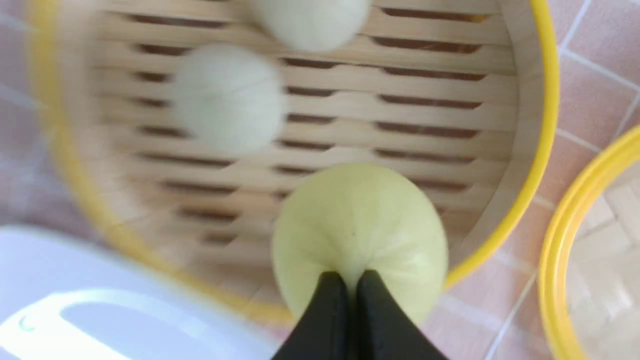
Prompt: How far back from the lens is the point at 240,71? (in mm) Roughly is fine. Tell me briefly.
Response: Roughly 222 mm from the viewpoint.

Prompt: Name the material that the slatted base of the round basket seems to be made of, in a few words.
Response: Bamboo or light wood

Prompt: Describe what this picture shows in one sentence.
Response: A dark gripper holds a pale yellow-green rounded item over a round slatted steamer basket with two whitish rounded items in it, with a white dish and part of another round basket nearby on a tiled surface.

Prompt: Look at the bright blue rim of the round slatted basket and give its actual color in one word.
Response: Yellow

